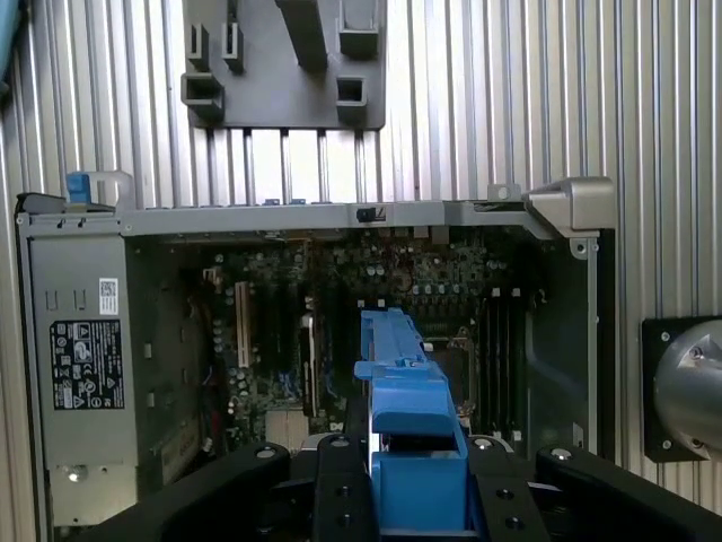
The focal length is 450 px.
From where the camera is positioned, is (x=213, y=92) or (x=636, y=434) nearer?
(x=213, y=92)

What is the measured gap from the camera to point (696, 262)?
483 mm

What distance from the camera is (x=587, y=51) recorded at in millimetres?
469

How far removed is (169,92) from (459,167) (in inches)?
12.35

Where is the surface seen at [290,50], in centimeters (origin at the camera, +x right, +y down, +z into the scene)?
(-7.2, -23.5, 45.9)

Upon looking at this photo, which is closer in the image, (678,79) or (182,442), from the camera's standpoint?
(182,442)

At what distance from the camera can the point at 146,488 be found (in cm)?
33.1

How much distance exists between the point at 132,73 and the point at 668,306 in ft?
2.06

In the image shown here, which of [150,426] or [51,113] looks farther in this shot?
[51,113]

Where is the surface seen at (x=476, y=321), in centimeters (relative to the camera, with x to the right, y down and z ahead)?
(12.1, 4.6, 46.4)

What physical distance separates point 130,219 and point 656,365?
1.740ft

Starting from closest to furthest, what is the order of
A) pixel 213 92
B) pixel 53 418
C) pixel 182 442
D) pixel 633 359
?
1. pixel 53 418
2. pixel 182 442
3. pixel 213 92
4. pixel 633 359

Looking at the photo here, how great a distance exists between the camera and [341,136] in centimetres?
46.8

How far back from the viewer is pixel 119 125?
18.25 inches

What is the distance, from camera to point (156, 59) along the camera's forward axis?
46.2 cm

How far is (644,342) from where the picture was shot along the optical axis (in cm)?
48.5

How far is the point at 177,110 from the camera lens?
464 millimetres

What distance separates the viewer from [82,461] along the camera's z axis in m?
0.32

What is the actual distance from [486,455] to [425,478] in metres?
0.02

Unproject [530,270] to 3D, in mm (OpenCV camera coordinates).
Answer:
(169, -7, 443)

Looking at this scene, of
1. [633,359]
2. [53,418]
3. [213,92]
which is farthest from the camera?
[633,359]

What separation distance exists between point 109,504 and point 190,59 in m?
0.40

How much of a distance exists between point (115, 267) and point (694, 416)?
0.55 m
